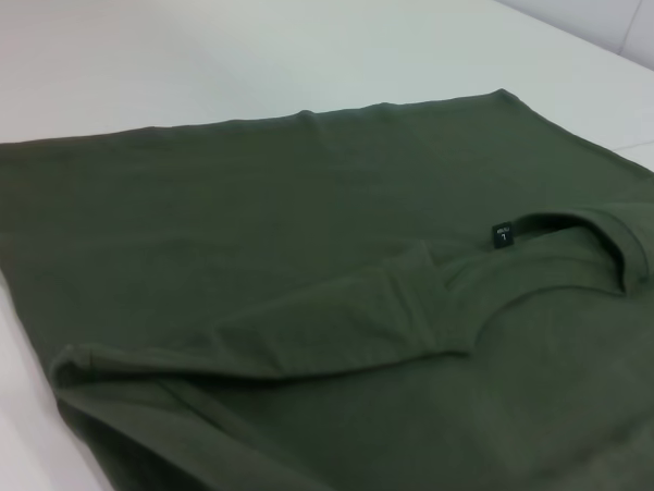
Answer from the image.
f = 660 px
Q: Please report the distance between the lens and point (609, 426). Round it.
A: Roughly 32 cm from the viewpoint.
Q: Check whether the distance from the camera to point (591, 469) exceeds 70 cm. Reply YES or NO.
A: NO.
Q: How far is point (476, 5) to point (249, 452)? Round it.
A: Somewhere around 89 cm.
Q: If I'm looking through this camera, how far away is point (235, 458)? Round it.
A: About 26 cm from the camera.
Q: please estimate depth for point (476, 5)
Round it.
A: I'd estimate 99 cm.
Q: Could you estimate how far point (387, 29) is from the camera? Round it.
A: Close to 82 cm.
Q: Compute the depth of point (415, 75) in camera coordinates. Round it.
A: The depth is 69 cm.
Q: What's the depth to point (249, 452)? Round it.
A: Approximately 27 cm.
